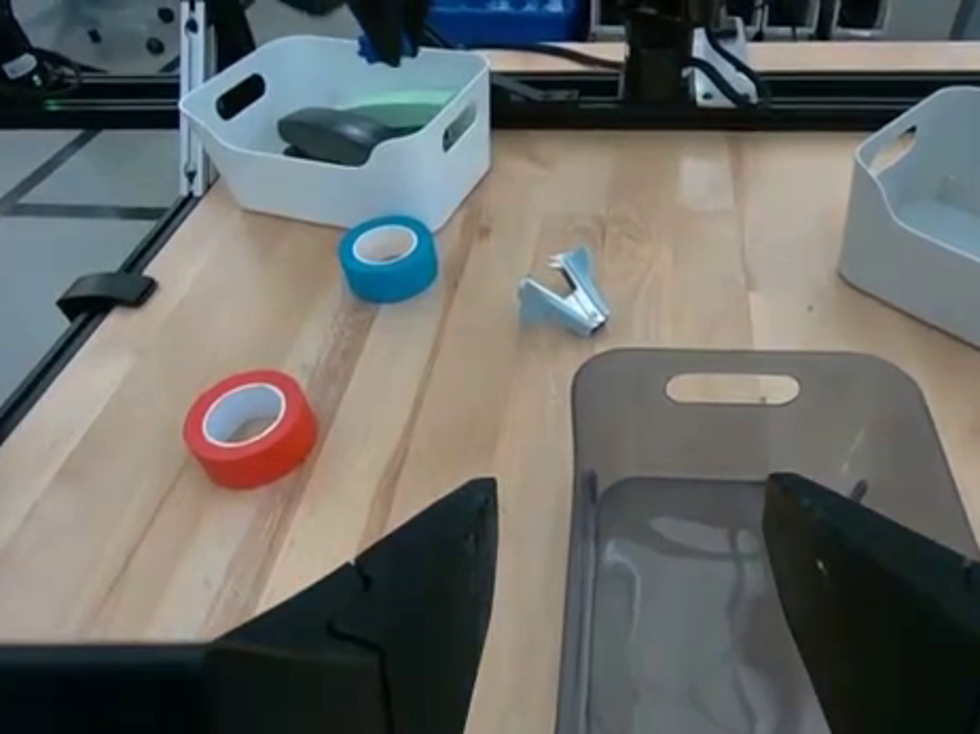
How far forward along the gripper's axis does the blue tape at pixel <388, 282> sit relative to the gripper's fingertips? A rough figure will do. Approx. 34 centimetres.
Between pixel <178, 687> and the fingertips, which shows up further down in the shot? Pixel <178, 687>.
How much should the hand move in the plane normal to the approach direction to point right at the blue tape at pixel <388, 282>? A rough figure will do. Left: 12 centimetres, down: 4 centimetres.
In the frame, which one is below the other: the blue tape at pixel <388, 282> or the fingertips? The fingertips.
